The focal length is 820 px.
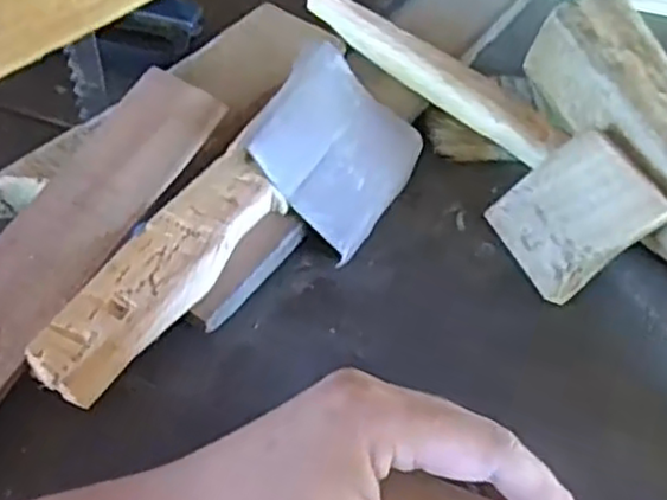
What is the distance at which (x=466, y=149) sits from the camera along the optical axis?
1.455ft

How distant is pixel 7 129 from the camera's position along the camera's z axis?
0.408 metres

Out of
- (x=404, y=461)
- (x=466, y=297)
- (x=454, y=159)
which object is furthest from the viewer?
(x=454, y=159)

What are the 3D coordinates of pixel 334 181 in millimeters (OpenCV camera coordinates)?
(1, -33, 394)

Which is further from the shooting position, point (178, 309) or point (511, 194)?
point (511, 194)

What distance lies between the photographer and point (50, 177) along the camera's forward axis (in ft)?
1.225

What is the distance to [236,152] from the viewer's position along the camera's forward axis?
1.276 ft

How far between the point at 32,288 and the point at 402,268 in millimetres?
173

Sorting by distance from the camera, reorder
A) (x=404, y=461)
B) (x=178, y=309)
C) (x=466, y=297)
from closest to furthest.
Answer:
(x=404, y=461) → (x=178, y=309) → (x=466, y=297)

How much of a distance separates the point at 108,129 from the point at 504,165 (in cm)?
21.1

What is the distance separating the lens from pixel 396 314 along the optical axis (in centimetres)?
39.0

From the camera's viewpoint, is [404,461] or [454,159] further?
[454,159]

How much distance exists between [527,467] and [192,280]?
0.544 feet

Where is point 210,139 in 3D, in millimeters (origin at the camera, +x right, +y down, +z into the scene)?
(-59, -53, 391)

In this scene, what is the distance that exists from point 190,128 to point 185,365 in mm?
115

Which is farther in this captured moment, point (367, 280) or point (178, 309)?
point (367, 280)

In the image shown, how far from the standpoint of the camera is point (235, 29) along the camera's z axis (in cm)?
45.2

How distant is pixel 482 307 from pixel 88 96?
0.223m

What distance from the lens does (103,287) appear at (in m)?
0.343

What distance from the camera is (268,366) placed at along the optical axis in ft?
1.201

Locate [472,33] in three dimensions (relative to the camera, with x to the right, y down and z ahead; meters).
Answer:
(0.079, -0.123, 0.467)

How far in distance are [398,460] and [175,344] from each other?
0.137 meters

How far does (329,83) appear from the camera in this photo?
40.8 centimetres
